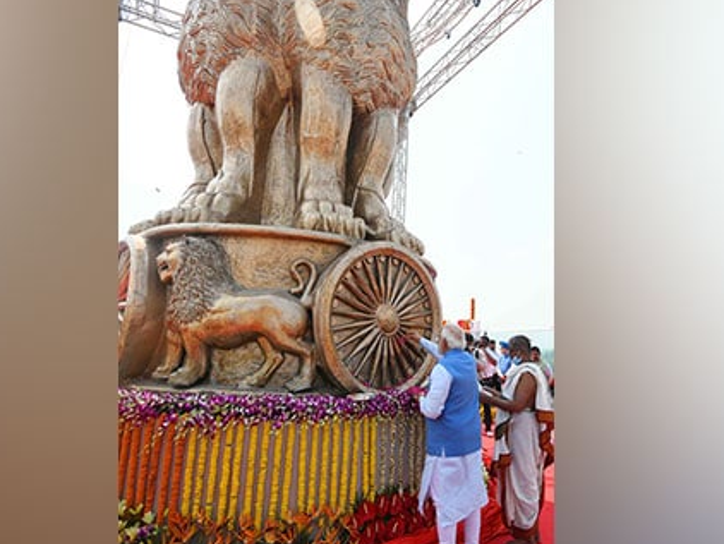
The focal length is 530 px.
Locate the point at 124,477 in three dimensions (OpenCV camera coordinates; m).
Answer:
(-1.41, 1.22, 3.20)

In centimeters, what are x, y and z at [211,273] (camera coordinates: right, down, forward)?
(-105, 1, 371)

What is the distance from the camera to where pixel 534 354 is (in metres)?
3.87

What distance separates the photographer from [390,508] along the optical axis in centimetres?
350

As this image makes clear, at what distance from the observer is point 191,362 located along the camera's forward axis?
3.68 meters

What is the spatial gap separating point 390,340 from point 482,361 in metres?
2.18

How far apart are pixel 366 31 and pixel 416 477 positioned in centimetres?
341

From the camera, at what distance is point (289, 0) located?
14.0ft

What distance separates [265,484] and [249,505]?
14cm

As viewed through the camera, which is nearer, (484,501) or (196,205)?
(484,501)

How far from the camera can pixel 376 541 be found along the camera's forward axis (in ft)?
11.2

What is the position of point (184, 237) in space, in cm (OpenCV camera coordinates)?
(-128, -25, 379)

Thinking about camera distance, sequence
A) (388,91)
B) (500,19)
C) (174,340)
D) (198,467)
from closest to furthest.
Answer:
1. (198,467)
2. (174,340)
3. (388,91)
4. (500,19)

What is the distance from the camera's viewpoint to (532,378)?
374 centimetres

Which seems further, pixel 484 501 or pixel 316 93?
pixel 316 93

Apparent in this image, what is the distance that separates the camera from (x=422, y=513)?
358 cm

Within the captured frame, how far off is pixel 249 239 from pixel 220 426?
136 cm

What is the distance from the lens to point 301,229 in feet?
13.2

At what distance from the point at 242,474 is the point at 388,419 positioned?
97 centimetres

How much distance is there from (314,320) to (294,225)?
917mm

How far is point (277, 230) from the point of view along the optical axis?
3891 millimetres

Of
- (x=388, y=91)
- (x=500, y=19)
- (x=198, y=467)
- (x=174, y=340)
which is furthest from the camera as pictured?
(x=500, y=19)

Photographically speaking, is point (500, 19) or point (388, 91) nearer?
point (388, 91)
